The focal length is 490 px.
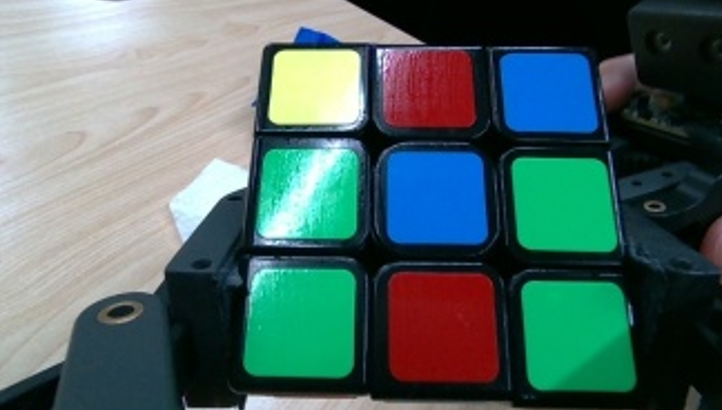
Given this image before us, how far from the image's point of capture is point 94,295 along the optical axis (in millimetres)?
199

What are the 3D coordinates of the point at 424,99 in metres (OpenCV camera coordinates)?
(0.011, -0.019, 0.086)

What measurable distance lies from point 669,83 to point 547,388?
0.142m

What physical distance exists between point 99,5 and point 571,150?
41.3cm

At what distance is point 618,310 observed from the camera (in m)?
0.074

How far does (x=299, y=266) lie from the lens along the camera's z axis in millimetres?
78

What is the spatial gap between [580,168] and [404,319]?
0.039 meters

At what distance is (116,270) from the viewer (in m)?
0.211

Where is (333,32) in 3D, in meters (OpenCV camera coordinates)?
(-0.028, -0.173, 0.488)

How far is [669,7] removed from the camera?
157 millimetres

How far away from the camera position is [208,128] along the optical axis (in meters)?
0.307

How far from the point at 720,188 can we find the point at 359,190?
111 millimetres

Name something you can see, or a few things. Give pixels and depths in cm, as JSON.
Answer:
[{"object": "cube", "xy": [433, 217], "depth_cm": 7.9}]

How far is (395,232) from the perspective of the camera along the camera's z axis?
7.9 centimetres

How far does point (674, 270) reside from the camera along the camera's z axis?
69mm

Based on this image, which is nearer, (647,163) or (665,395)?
(665,395)

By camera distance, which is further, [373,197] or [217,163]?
[217,163]

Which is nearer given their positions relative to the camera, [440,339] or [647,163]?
[440,339]
